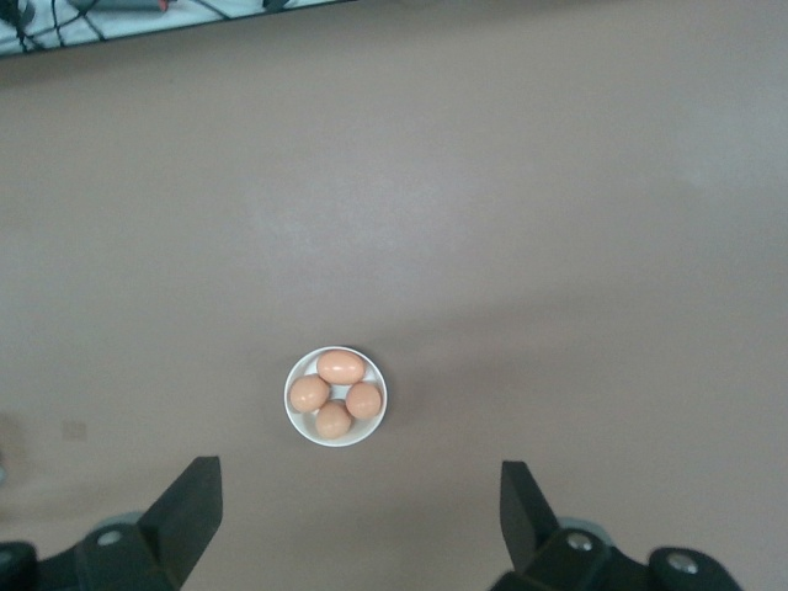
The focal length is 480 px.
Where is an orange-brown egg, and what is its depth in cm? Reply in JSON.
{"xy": [308, 390], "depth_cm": 55.2}
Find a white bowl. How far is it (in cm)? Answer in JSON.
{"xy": [362, 427], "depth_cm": 56.4}
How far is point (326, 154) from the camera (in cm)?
58.0
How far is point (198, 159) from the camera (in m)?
0.577
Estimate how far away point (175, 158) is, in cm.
57.7
